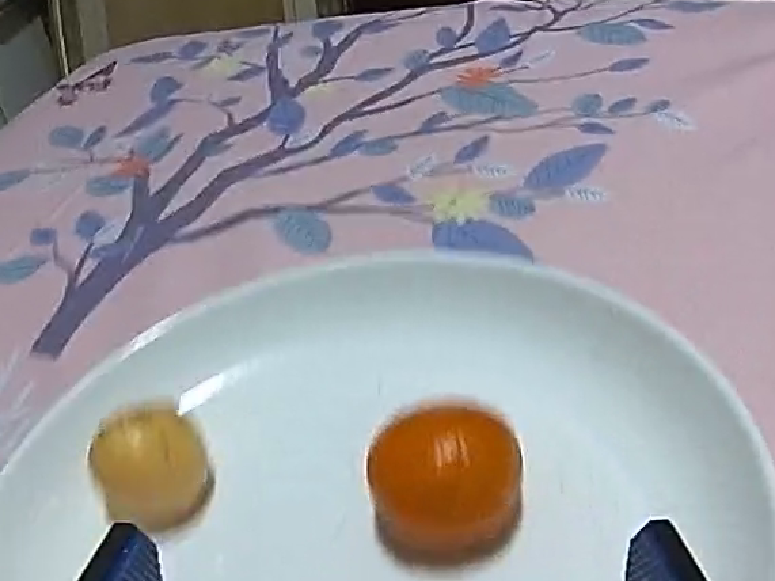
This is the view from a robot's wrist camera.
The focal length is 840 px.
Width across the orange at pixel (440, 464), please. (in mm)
Probably around 44 mm.
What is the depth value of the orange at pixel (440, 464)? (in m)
Around 0.233 m.
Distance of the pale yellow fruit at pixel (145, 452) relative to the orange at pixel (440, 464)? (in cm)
Approximately 10.1 cm.
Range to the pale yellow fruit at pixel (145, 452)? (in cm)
Approximately 26.7 cm.
